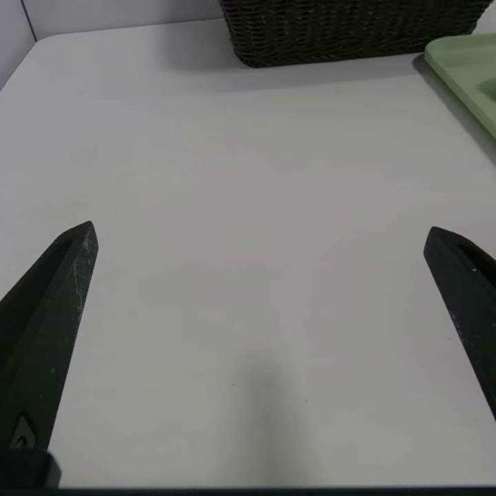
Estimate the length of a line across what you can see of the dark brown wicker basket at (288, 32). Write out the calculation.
Physical span ≈ 23.2 cm
Edges: (230, 33), (467, 33)
Span in pixels = 467 − 230 = 237 px
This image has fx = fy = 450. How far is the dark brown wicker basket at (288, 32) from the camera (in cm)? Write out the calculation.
Depth = focal length × physical span / span in pixels = 450 × 23.2 / 237 = 44.1 cm
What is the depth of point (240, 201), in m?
0.30
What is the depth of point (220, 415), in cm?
19.3
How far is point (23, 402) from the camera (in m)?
0.08
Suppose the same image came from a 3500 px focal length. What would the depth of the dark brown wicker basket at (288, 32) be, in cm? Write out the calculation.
Depth = focal length × physical span / span in pixels = 3500 × 23.2 / 237 = 342.6 cm
